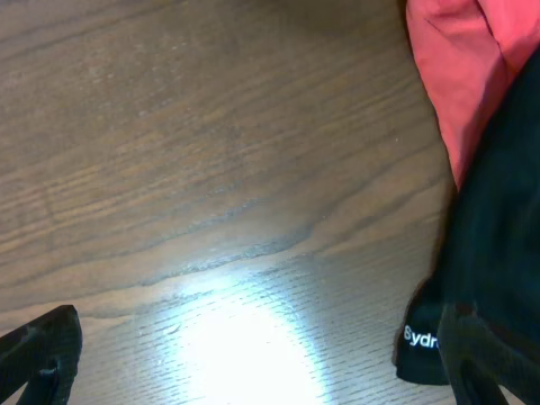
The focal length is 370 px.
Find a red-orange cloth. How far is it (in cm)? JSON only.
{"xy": [476, 37], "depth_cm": 22.6}
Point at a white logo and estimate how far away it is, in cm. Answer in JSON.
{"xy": [425, 339], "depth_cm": 25.2}
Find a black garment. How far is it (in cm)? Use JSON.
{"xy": [519, 269], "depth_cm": 24.0}
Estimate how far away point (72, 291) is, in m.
0.26
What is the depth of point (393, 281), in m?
0.26
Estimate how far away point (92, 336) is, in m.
0.27
